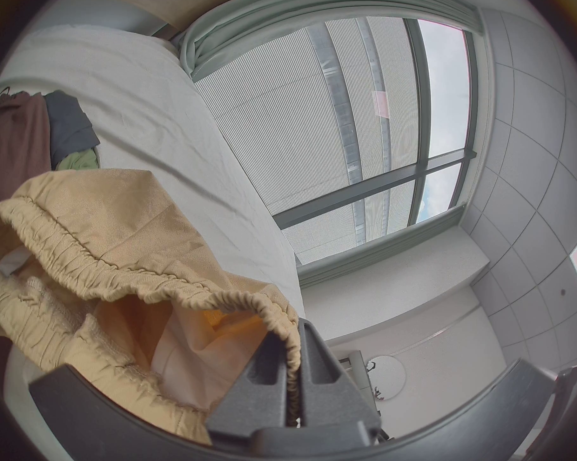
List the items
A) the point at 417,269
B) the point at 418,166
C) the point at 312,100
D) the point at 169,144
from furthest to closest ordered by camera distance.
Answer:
the point at 417,269 → the point at 418,166 → the point at 312,100 → the point at 169,144

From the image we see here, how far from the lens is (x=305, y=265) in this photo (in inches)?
79.23

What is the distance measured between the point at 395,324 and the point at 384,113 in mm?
2713

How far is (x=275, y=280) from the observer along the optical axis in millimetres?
890

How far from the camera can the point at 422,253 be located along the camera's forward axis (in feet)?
6.229

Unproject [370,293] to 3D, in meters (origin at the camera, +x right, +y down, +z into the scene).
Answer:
(1.048, 0.798, 1.885)

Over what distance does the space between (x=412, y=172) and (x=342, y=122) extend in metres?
0.920

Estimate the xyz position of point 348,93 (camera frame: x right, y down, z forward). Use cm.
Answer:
(41.4, -95.2, 90.5)

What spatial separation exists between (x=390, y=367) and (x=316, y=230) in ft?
7.578

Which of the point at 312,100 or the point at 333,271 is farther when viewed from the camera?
the point at 333,271

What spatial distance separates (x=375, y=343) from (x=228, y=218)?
2.668 m

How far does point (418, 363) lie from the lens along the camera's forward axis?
154.4 cm

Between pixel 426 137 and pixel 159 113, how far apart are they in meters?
1.980

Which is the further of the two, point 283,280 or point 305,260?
point 305,260

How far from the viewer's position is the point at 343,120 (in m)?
1.044

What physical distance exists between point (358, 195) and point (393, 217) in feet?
2.349

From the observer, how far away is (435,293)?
5.034 ft

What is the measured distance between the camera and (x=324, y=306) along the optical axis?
1994 mm

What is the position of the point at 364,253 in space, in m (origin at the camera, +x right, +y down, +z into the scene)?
(0.925, 0.271, 1.887)

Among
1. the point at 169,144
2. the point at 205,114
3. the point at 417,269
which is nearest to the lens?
the point at 169,144

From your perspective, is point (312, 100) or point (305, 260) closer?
point (312, 100)

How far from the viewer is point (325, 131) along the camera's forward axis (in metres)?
1.093

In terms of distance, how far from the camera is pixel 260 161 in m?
1.187
